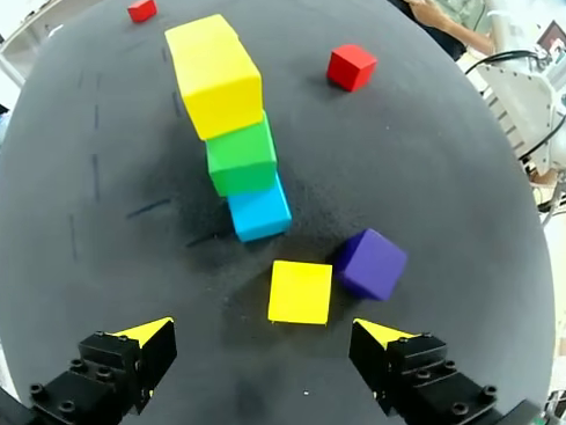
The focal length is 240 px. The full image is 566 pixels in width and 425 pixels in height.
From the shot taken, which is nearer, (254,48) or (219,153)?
(219,153)

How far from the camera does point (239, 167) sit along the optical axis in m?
0.10

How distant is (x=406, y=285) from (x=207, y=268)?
0.442 ft

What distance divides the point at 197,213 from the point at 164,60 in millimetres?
182

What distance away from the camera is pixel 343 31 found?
0.23 m

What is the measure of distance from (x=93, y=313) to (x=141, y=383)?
0.377 ft

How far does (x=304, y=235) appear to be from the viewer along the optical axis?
0.506 ft

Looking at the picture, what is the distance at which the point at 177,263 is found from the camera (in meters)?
0.14

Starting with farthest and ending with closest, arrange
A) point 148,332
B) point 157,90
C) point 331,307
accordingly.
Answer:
point 157,90 > point 331,307 > point 148,332

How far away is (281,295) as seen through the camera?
0.12 metres

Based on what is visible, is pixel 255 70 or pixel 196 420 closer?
pixel 255 70

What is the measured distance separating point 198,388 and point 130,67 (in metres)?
0.31

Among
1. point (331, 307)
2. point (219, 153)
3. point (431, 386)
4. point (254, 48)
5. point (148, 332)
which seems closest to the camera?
point (431, 386)

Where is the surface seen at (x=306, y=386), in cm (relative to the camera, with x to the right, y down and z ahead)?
(1.7, 10.9, 12.6)

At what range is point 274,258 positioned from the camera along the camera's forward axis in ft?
0.49

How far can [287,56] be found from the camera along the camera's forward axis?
0.673 feet

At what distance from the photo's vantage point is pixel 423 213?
0.17m

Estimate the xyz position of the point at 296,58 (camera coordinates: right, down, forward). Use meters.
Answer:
(0.017, -0.151, 0.205)

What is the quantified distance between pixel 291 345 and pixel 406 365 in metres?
0.09

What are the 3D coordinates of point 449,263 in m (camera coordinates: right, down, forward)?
(0.131, 0.036, 0.155)

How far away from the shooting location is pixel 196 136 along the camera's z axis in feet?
0.56

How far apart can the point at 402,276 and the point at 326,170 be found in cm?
9.0

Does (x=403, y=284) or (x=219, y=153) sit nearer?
(x=219, y=153)
